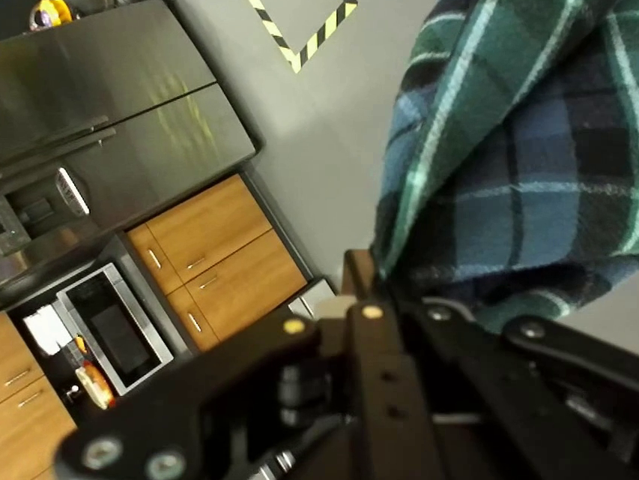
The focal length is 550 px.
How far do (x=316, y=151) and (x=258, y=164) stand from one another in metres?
0.468

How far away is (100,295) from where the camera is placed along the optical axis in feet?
8.395

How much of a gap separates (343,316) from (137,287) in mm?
2595

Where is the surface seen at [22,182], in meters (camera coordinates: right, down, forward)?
(-1.135, -0.219, 2.023)

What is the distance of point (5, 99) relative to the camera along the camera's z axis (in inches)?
81.04

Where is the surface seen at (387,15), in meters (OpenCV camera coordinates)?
(0.246, -0.820, 2.015)

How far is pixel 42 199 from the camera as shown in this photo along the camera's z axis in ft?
6.945

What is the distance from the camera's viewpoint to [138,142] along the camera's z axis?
2396 mm

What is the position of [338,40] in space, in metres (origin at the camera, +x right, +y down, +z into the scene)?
(0.077, -0.804, 2.216)

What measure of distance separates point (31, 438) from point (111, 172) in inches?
44.68

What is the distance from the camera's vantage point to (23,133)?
2057mm

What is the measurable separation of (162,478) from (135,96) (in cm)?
258.1

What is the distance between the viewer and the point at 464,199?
0.547ft

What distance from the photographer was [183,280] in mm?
2595

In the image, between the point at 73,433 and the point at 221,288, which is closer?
the point at 73,433

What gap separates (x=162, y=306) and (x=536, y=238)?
8.151 ft

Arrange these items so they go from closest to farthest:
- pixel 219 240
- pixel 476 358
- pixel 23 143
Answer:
pixel 476 358 → pixel 23 143 → pixel 219 240

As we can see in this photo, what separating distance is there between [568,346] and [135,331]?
2679mm

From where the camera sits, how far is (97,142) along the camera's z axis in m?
2.262

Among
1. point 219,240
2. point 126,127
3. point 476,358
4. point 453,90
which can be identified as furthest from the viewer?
point 219,240

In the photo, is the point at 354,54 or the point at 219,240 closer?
the point at 354,54

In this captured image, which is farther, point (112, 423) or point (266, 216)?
point (266, 216)

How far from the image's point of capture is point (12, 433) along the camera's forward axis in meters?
2.126
